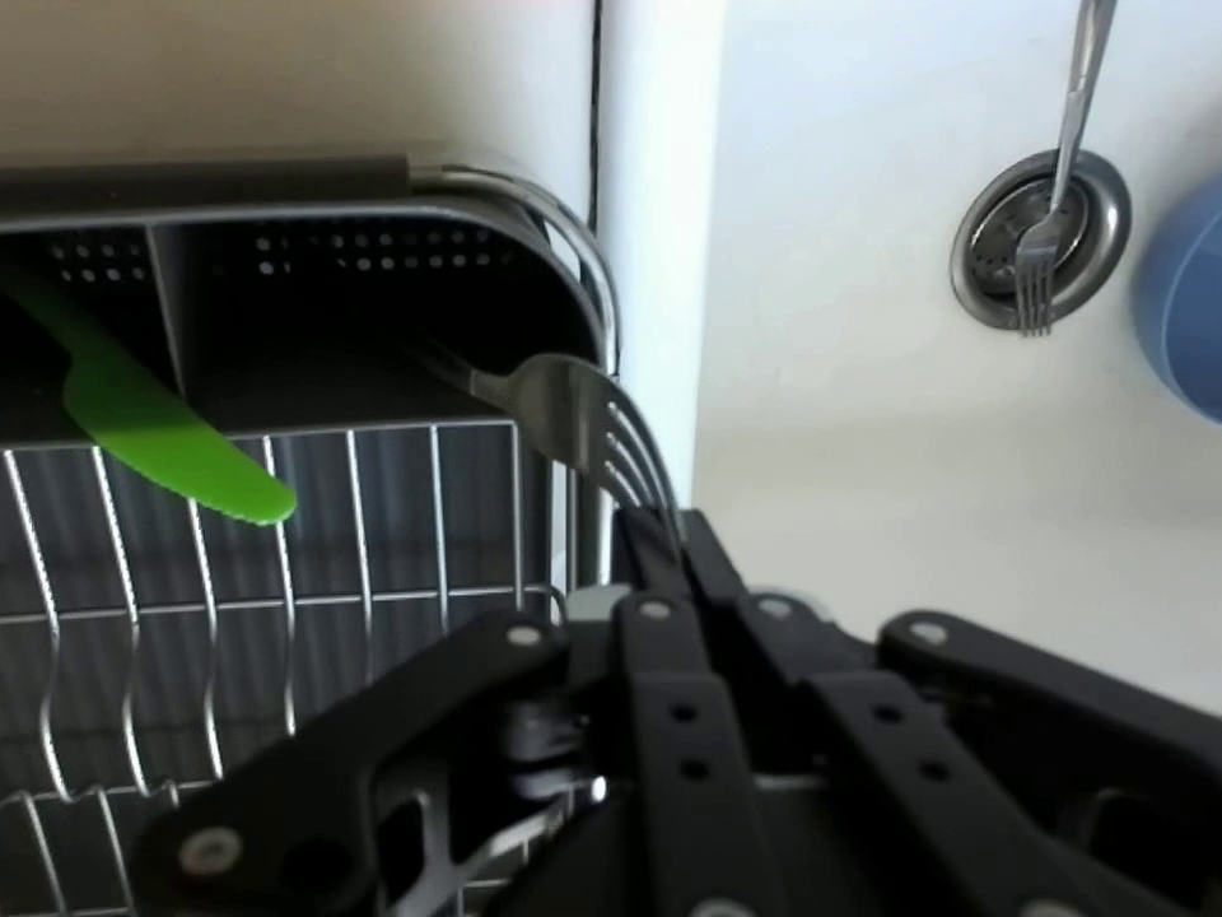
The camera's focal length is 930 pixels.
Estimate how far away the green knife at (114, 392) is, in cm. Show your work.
True size ≈ 2.3 cm
Edge pixels: (82, 430), (141, 363)
Size in pixels = √((141 − 82)² + (430 − 363)²) = 89 px
Depth = focal length × true size / size in pixels = 930 × 2.3 / 89 = 24.0 cm
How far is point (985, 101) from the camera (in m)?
0.53
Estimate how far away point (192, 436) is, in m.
0.22
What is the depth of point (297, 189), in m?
0.21
